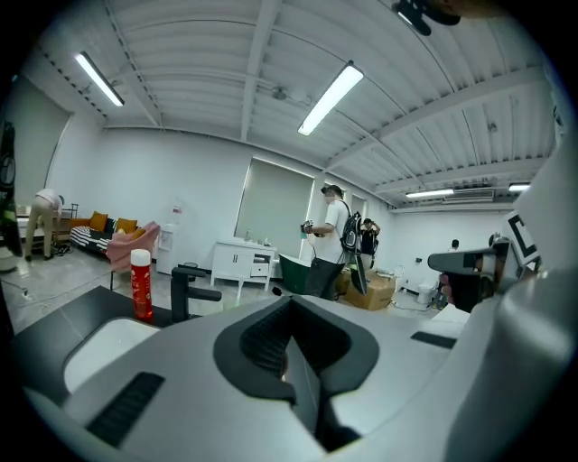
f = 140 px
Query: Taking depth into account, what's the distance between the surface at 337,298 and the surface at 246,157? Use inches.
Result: I get 136.0 in.
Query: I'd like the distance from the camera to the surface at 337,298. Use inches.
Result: The surface at 337,298 sits about 97.1 in away.
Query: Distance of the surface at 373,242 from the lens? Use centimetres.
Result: That's 299.2 cm.
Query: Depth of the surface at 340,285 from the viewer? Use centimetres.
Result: Estimated at 267.2 cm.
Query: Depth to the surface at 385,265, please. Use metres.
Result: 4.315 m from the camera.
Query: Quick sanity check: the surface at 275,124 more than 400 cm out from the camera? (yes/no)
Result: no
